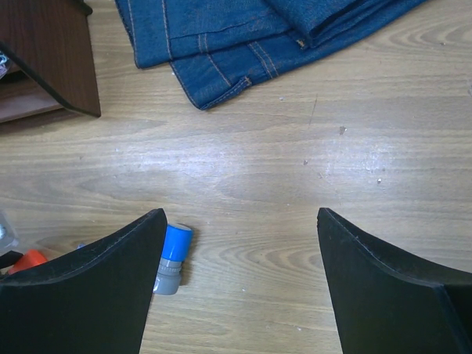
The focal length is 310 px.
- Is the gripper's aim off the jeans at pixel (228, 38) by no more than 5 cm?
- Yes.
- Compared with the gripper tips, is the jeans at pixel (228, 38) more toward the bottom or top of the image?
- Top.
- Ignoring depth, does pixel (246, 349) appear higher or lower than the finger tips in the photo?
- Lower.
